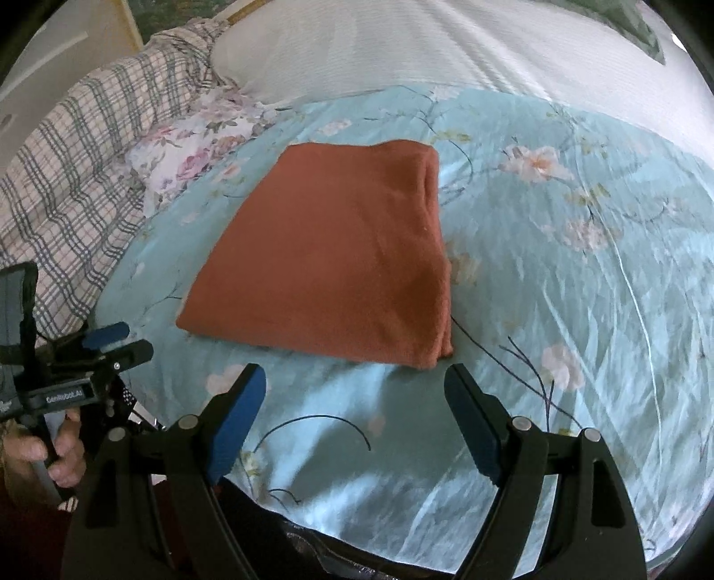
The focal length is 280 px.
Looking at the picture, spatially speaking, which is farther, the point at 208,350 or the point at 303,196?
the point at 303,196

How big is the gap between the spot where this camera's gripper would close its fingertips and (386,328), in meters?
0.043

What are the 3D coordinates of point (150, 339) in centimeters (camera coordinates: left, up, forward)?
(23.9, -5.4, 25.4)

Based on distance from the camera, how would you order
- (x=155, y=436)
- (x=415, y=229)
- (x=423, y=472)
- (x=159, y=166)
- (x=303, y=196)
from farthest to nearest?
(x=159, y=166), (x=303, y=196), (x=415, y=229), (x=423, y=472), (x=155, y=436)

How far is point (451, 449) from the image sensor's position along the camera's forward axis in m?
0.123

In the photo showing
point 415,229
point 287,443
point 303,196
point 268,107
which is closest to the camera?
point 287,443

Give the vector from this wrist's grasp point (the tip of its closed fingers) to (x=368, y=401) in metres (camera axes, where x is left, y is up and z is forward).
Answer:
(-0.009, -0.034, 0.041)

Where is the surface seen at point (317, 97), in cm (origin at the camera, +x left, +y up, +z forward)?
(9.4, 50.2, 56.4)

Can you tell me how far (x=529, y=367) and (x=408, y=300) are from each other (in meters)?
0.087

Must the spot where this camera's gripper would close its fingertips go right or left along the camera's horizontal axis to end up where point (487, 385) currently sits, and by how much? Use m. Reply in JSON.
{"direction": "right", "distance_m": 0.076}

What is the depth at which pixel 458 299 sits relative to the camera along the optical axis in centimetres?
19.3

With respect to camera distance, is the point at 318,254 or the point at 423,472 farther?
the point at 318,254

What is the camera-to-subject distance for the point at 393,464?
0.431 feet

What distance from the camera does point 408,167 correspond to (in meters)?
0.258

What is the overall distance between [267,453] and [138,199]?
0.698 meters

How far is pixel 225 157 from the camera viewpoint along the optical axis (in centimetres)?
57.2

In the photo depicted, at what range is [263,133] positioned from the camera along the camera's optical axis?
1.873 ft

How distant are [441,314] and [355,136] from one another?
393 mm

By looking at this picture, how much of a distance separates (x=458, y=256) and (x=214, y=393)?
0.772 feet

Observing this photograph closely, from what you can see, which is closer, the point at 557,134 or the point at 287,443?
the point at 287,443

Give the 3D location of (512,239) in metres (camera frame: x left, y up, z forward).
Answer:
(-0.139, 0.047, 0.207)

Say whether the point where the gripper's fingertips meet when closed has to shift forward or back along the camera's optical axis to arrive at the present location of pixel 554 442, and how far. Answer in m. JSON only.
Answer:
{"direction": "back", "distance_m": 0.071}

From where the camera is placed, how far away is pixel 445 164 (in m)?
0.325

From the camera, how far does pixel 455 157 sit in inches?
12.93

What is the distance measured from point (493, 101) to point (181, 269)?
614mm

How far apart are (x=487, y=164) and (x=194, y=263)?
417 mm

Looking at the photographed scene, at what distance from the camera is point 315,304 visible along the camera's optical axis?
0.621ft
